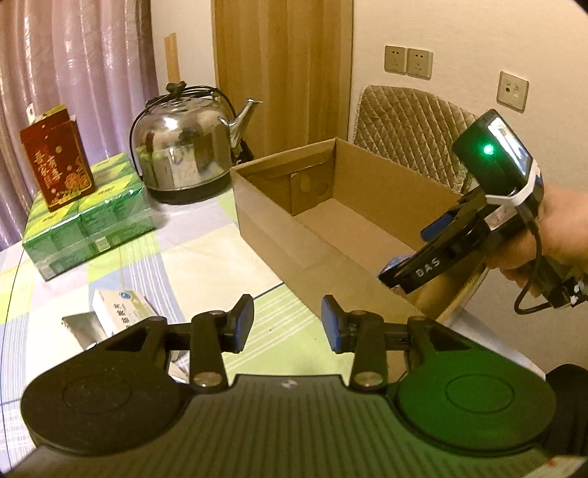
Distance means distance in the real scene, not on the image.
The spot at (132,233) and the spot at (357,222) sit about 0.412 m from each other.
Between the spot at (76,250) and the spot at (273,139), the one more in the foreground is the spot at (76,250).
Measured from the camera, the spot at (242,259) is 0.417 m away.
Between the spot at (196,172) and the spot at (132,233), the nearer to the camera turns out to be the spot at (132,233).
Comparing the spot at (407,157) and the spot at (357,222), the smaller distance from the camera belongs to the spot at (357,222).
